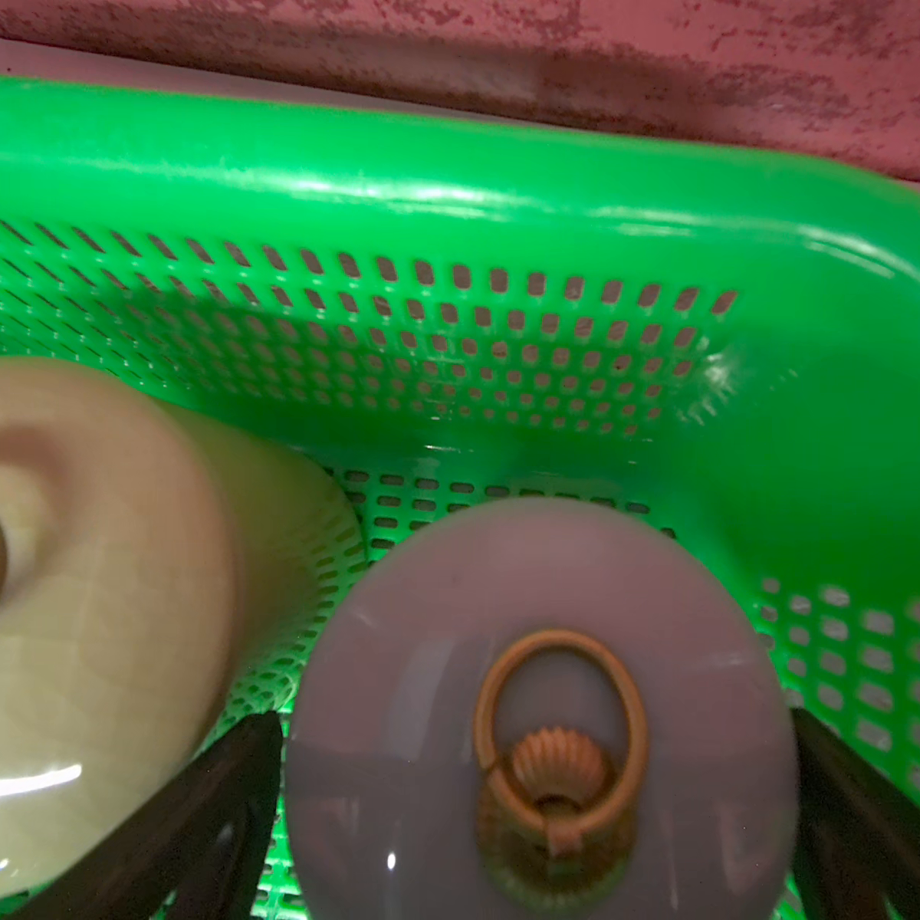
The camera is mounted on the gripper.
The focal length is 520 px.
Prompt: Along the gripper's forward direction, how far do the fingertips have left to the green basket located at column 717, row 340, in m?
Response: 0.045 metres.

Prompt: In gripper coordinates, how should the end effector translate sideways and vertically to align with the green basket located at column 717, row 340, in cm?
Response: 4.2 centimetres to the right / 5.9 centimetres up.

